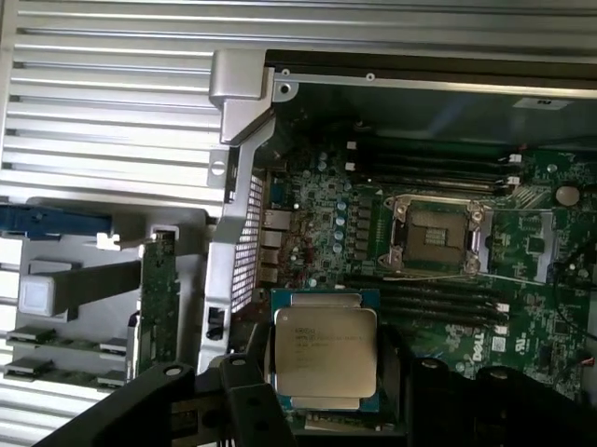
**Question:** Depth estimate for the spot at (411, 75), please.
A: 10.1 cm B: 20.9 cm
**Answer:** B: 20.9 cm

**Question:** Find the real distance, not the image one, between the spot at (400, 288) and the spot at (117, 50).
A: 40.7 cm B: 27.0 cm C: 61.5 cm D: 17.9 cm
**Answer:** A: 40.7 cm

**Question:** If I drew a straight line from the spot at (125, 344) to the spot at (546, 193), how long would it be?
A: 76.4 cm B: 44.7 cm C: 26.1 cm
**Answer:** B: 44.7 cm

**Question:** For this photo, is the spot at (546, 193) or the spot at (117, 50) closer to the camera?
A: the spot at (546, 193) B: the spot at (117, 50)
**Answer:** A: the spot at (546, 193)

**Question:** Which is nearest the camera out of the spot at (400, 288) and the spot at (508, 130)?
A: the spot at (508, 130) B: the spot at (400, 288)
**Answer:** A: the spot at (508, 130)

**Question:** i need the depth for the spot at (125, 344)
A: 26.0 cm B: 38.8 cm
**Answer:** B: 38.8 cm

